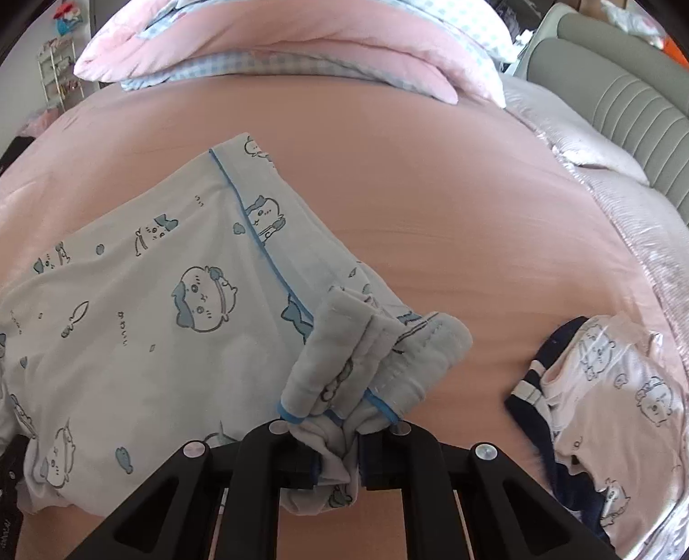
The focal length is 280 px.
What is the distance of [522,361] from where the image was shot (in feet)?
0.442

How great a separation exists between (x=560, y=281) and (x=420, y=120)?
0.274 m

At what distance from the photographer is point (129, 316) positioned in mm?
121

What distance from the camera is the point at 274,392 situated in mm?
110

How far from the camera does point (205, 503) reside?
48mm

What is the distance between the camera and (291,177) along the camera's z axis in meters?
0.210

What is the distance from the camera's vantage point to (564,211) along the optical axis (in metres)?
0.251

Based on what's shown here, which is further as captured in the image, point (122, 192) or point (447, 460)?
point (122, 192)

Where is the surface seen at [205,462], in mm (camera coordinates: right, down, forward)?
(-39, 49, 57)

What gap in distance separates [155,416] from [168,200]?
16.2 cm

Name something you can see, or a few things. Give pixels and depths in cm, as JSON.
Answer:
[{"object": "bunched leg hem", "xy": [373, 362], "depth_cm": 7.9}]

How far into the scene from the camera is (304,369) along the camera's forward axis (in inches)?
3.00

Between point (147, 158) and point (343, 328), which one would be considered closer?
point (343, 328)

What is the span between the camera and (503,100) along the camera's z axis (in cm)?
40.0

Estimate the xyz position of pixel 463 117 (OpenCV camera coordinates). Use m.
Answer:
(0.197, -0.276, 0.378)

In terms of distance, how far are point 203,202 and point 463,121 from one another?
1.290 feet

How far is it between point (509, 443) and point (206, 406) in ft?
0.493

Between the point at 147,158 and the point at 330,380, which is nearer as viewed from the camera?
the point at 330,380
